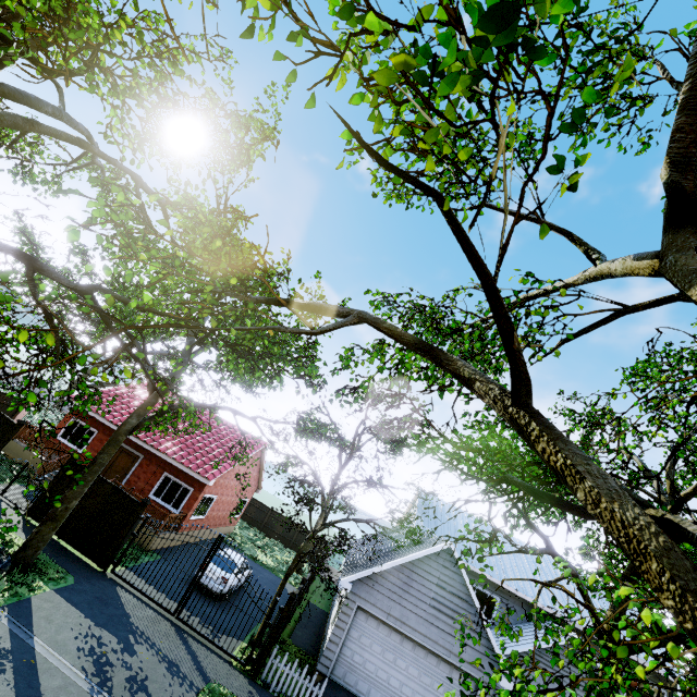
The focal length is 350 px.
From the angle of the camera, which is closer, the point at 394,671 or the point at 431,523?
the point at 394,671

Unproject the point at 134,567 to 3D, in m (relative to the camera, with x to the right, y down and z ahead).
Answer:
(-8.70, 8.92, 14.16)

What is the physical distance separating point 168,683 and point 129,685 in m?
1.10

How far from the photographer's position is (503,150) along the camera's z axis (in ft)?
8.50

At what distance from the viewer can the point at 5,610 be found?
29.5ft

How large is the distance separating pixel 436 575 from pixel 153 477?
15.5 meters

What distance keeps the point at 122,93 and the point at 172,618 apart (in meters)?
15.5

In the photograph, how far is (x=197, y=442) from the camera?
70.7 feet

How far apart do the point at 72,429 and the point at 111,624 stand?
14254mm

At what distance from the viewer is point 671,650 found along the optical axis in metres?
2.97

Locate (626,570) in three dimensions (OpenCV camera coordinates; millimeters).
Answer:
(8028, 6394, 10055)

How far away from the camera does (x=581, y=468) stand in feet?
8.35

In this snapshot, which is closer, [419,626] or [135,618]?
[135,618]

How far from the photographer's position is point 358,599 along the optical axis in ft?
45.3

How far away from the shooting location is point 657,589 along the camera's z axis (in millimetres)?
1993

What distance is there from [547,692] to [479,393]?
3.55 metres

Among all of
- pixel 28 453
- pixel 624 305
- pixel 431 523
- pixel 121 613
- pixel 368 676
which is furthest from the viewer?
pixel 431 523

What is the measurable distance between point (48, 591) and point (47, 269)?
1010cm

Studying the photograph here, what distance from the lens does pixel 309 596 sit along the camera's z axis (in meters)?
22.9

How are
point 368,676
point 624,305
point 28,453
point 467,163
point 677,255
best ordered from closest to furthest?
point 677,255
point 624,305
point 467,163
point 368,676
point 28,453

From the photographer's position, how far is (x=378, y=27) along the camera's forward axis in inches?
64.9

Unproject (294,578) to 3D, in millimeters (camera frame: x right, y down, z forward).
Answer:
(-3843, 16420, 24844)

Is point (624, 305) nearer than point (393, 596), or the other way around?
point (624, 305)
